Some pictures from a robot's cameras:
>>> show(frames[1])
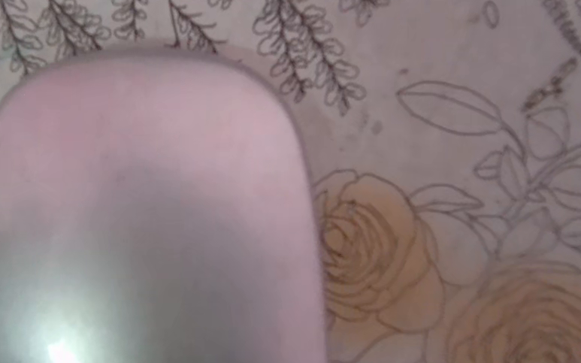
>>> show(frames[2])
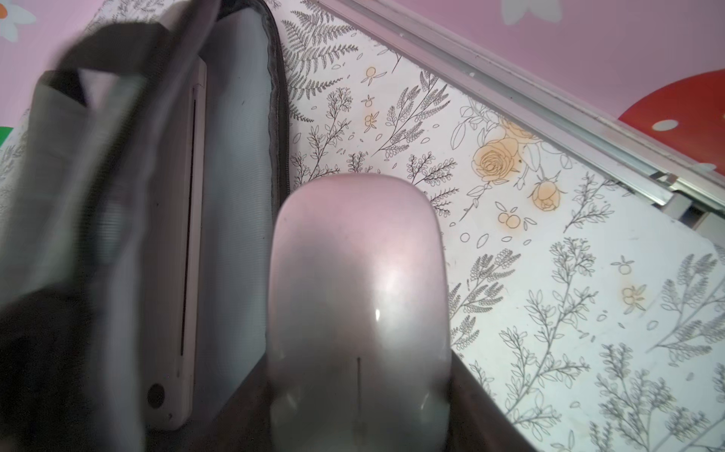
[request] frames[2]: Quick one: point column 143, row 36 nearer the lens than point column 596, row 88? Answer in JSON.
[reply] {"estimate": true}
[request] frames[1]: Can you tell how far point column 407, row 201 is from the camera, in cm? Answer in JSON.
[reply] {"estimate_cm": 10.8}
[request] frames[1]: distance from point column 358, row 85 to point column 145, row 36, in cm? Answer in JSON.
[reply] {"estimate_cm": 4.2}
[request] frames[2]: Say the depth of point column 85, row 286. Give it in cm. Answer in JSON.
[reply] {"estimate_cm": 9.8}
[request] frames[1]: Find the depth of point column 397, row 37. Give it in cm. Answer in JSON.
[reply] {"estimate_cm": 10.5}
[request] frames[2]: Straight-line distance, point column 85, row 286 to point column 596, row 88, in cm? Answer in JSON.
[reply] {"estimate_cm": 31.0}
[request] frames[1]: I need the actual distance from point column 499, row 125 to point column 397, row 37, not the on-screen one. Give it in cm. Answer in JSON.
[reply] {"estimate_cm": 2.5}
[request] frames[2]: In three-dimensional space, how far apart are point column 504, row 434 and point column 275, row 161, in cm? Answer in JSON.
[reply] {"estimate_cm": 19.5}
